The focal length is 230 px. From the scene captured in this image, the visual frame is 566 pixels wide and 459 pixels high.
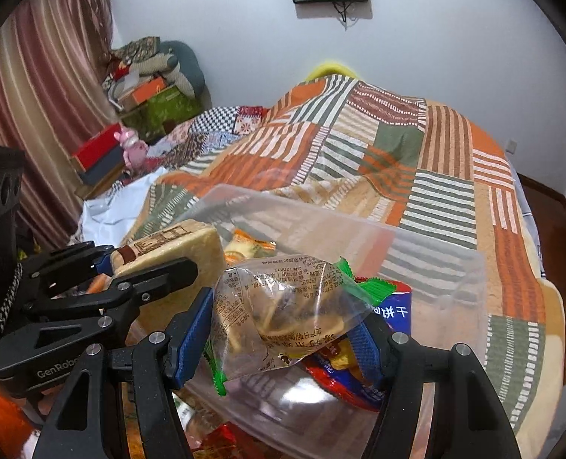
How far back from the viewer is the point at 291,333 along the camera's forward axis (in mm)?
88

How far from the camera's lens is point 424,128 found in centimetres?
40.3

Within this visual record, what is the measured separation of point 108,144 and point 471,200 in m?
1.255

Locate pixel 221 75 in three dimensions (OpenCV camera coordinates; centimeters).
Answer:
(-41.3, -106.3, 129.4)

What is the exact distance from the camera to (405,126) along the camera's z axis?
16.39 inches

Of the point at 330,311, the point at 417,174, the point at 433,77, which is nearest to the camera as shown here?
the point at 330,311

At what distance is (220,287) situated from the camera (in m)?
0.103

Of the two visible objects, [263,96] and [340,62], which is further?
[263,96]

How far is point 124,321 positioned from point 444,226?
37.0cm

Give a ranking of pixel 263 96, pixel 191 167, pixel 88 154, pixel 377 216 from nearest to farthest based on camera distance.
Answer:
pixel 377 216, pixel 191 167, pixel 88 154, pixel 263 96

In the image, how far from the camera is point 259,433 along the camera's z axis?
0.118 m

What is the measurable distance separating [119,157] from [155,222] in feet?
2.832

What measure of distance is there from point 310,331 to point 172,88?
165.7 cm

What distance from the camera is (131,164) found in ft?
2.708

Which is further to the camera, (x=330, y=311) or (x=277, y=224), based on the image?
(x=277, y=224)

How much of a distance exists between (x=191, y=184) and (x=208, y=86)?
59.02 inches

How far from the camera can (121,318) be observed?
0.251 feet

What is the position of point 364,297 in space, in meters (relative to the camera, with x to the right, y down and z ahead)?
(0.033, 0.027, 0.086)

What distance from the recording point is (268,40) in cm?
103.4

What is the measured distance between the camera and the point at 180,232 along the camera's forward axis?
0.136 metres

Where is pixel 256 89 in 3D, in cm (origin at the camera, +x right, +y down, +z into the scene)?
(-16.9, -93.2, 132.8)

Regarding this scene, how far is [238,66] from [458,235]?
1.533m

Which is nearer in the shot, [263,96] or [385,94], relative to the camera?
[385,94]
